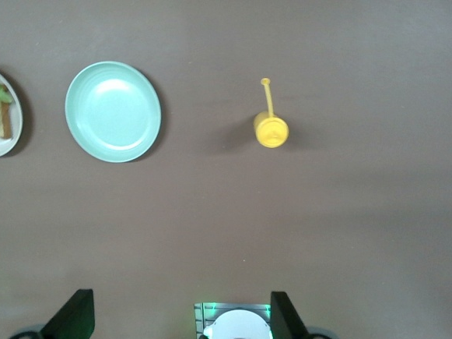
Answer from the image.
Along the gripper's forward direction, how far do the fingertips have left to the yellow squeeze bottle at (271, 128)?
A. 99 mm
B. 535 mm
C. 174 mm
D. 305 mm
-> D
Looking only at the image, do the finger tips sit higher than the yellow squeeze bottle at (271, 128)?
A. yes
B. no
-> B
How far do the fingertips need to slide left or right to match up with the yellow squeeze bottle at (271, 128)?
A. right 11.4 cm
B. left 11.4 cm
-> A
